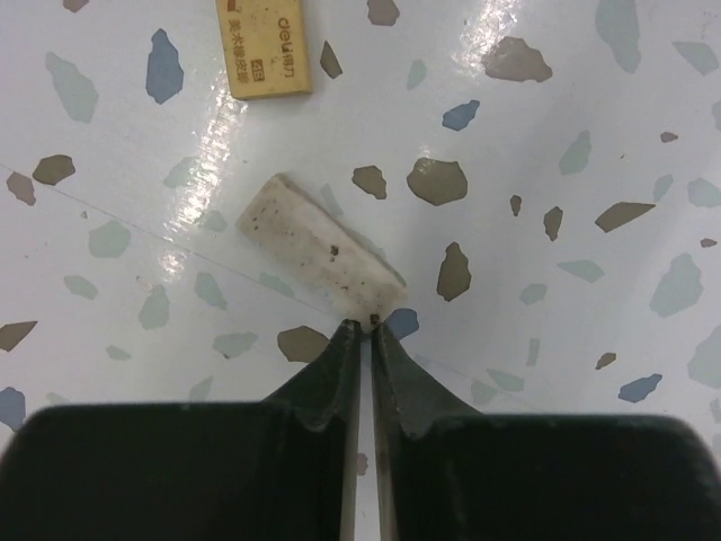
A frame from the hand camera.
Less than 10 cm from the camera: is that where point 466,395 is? no
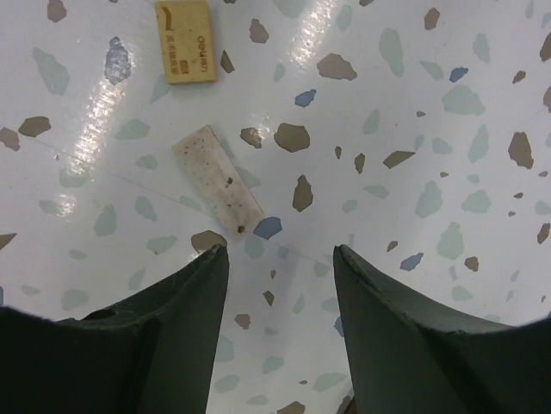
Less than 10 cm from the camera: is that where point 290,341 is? no
